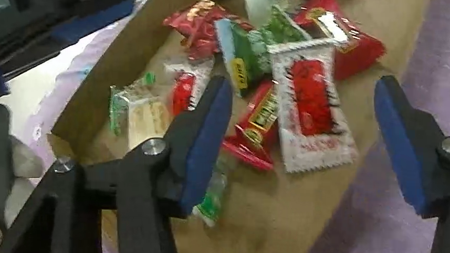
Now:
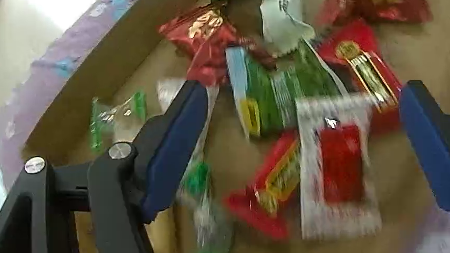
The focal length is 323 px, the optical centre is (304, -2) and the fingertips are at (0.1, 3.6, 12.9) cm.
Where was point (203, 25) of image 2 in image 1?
[199, 10]
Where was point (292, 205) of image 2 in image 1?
[275, 140]
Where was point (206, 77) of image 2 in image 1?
[203, 50]
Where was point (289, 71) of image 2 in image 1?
[264, 27]
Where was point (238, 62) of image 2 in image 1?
[225, 30]
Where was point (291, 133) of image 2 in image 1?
[269, 76]
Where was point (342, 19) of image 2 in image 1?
out of view
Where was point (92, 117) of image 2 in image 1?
[110, 101]
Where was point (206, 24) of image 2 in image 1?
[201, 9]
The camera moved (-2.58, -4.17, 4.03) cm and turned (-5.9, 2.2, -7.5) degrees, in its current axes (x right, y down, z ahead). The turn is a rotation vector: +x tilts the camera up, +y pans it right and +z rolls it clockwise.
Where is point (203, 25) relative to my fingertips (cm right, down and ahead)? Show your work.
Match in image 1: (199, 10)
Lens distortion: small
With the camera's turn undone = (199, 10) rotated by (5.9, -2.2, 7.5) degrees = (186, -38)
Shift in y = -38 - 25 = -63 px
Pixels from centre = -38 - (-2) = -36 px
Depth = (focal length · move down - pixels from centre · move ahead) / shift = (323 · (-4.17) - (-36) · 4.03) / (-63) = (-1346.91 - (-145.08)) / (-63) = -1201.83 / (-63) = 19.1 cm
Right of the camera ≈ -6.1 cm
Down from the camera ≈ 1.7 cm
Offset = (right, down, depth) - fingertips = (-6.1, 1.7, 19.1) - (0.1, 3.6, 12.9) = (-6.2, -1.9, 6.2) cm
Between the fingers? no
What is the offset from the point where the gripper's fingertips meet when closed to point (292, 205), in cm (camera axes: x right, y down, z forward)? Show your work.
Match in image 1: (275, 140)
Lens distortion: too large to triangulate
Depth ≈ 13.4 cm
Right of the camera ≈ -0.6 cm
Down from the camera ≈ 10.1 cm
Offset = (right, down, depth) - fingertips = (-0.6, 10.1, 13.4) - (0.1, 3.6, 12.9) = (-0.7, 6.5, 0.5) cm
Between the fingers? no
